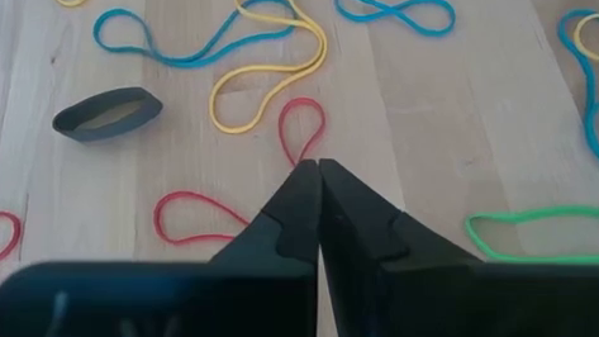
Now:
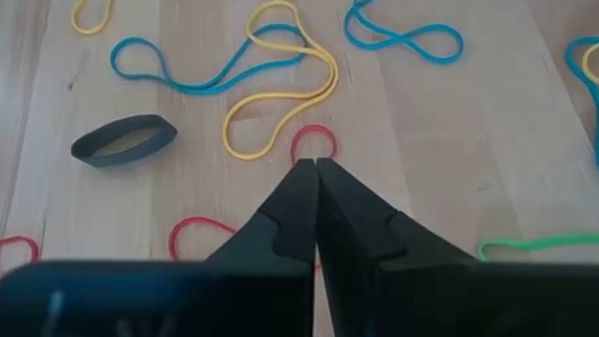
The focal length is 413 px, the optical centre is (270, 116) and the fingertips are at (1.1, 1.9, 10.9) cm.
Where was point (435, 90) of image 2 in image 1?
[425, 63]
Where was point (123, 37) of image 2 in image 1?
[107, 9]
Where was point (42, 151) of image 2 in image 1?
[24, 125]
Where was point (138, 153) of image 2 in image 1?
[123, 127]
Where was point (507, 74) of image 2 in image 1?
[498, 47]
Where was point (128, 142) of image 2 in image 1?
[112, 116]
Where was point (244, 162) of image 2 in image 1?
[231, 135]
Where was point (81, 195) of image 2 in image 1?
[64, 169]
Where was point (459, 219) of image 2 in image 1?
[446, 193]
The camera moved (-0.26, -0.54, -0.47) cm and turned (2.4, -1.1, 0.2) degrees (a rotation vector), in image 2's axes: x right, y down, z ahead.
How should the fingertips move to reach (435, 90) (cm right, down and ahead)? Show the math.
Same point in image 1: (425, 63)
Lens distortion: small
Without the rotation = (425, 63) rotated by (-2.4, 1.1, -0.2) degrees = (433, 80)
Parallax in y = 80 − 90 = -10 px
Pixels from centre = 80 − 116 = -36 px
Depth = (focal length × move down − pixels from centre × move ahead) ÷ parallax = (413 × (-0.54) − (-36) × (-0.47)) ÷ (-10) = (-223.02 − 16.92) ÷ (-10) = -239.94 ÷ (-10) = 24.0 cm
Right of the camera = (x − centre x) × depth ÷ focal length = (435 − 270) × 24.0 ÷ 413 = 9.6 cm
Down from the camera = (y − centre y) × depth ÷ focal length = (90 − 116) × 24.0 ÷ 413 = -1.5 cm
From the fingertips = (right, down, depth) − fingertips = (9.6, -1.5, 24.0) − (1.1, 1.9, 10.9) = (8.5, -3.4, 13.1) cm
Would closing now pinch that exact spot? no
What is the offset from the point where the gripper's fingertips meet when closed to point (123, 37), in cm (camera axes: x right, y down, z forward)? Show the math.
Same point in image 1: (107, 9)
Lens distortion: small
Without the rotation = (107, 9) rotated by (-2.4, 1.1, -0.2) degrees = (117, 29)
Parallax in y = 29 − 37 = -8 px, too small to triangulate
Depth by eye ≈ 29.3 cm
Right of the camera = (x − centre x) × depth ÷ focal length = (123 − 270) × 29.3 ÷ 413 = -10.4 cm
Down from the camera = (y − centre y) × depth ÷ focal length = (37 − 116) × 29.3 ÷ 413 = -5.6 cm
From the fingertips = (right, down, depth) − fingertips = (-10.4, -5.6, 29.3) − (1.1, 1.9, 10.9) = (-11.5, -7.5, 18.4) cm
Would closing now pinch that exact spot? no
